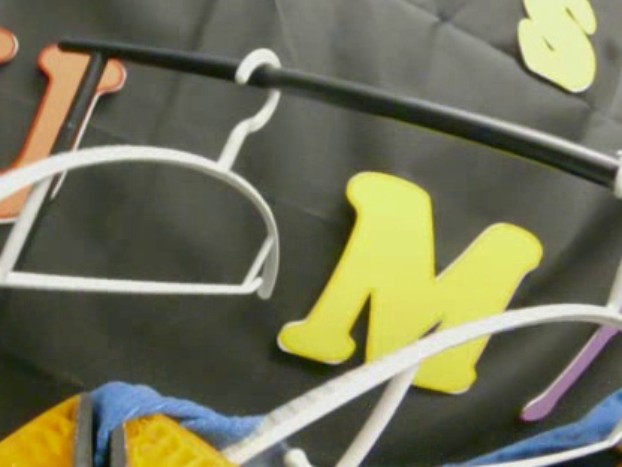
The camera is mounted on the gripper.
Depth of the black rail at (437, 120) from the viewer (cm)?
23.9 cm, roughly.
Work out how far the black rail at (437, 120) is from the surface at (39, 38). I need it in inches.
Roughly 21.7 in.
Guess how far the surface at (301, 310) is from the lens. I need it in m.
The surface at (301, 310) sits about 0.595 m away.
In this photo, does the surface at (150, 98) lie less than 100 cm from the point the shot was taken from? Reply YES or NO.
YES
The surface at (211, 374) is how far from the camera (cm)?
It's roughly 56.4 cm from the lens.
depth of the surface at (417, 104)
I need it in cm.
Roughly 24.2 cm.
